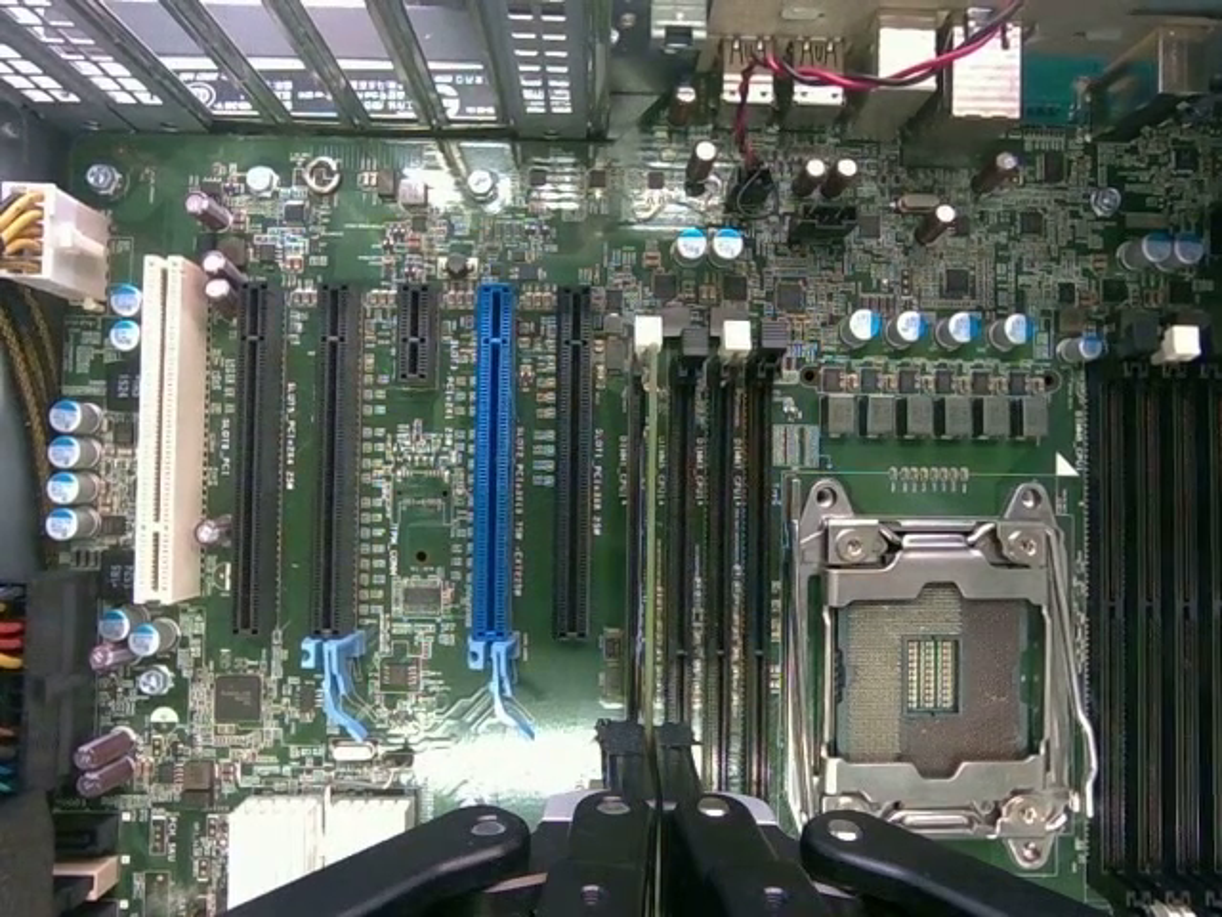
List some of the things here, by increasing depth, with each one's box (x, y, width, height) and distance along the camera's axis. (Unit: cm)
white power connector: [0, 181, 109, 125]; 18.1 cm
green computer motherboard: [73, 128, 1149, 789]; 20.1 cm

